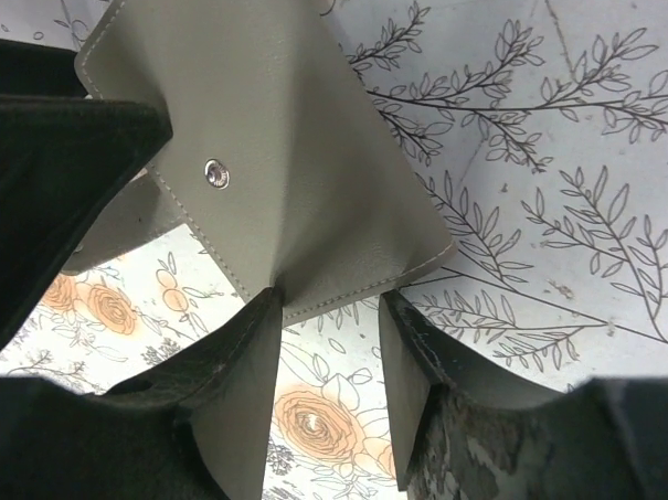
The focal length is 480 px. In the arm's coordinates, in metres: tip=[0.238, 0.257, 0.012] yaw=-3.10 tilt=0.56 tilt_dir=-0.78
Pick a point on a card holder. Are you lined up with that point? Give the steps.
Card holder: at (290, 136)
Spot straight below the gripper: (329, 299)
Offset right in the image: about -0.008 m
Offset up in the image: about 0.052 m
Image right, in the arm's axes = (cos(yaw), sin(yaw)) = (cos(-3.10), sin(-3.10)) = (-0.999, -0.042)
Image up, in the arm's axes = (-sin(yaw), cos(yaw)) = (0.042, -0.999)
Move = offset right * image right + offset up * image up = -0.008 * (-0.999, -0.042) + 0.052 * (0.042, -0.999) = (0.010, -0.052) m
New position = tip + move = (0.238, 0.257) + (0.010, -0.052) = (0.248, 0.205) m
Distance to move = sqrt(0.010^2 + (-0.052)^2) = 0.053 m
Lined up (within 0.02 m)? 0.053 >= 0.02, so no
